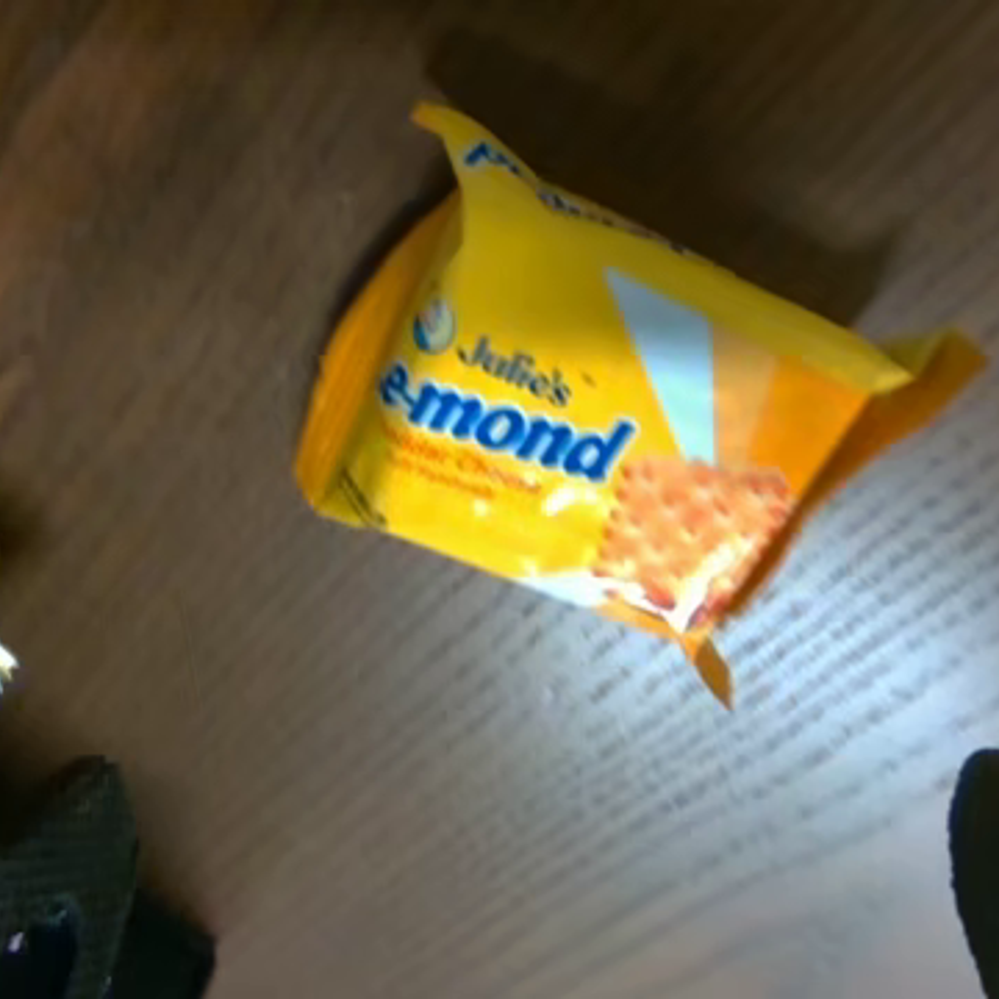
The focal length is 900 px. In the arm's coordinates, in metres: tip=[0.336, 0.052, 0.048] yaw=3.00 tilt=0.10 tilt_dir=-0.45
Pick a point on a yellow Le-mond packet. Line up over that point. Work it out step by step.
Yellow Le-mond packet: pixel (595, 417)
Going straight down, the gripper lands at: (564, 566)
Offset right in the image ≈ 0.005 m
Offset up in the image ≈ 0.035 m
Image right, in the arm's axes = (cos(yaw), sin(yaw)) = (cos(3.00), sin(3.00)) = (-0.990, 0.141)
Image up, in the arm's axes = (-sin(yaw), cos(yaw)) = (-0.141, -0.990)
Move = offset right × image right + offset up × image up = 0.005 × (-0.990, 0.141) + 0.035 × (-0.141, -0.990) = (-0.010, -0.034) m
Goal = tip + move = (0.336, 0.052) + (-0.010, -0.034) = (0.326, 0.018) m
Distance to move = √((-0.010)² + (-0.034)²) = 0.035 m
Lined up already (within 0.02 m)? 0.035 ≥ 0.02, so no
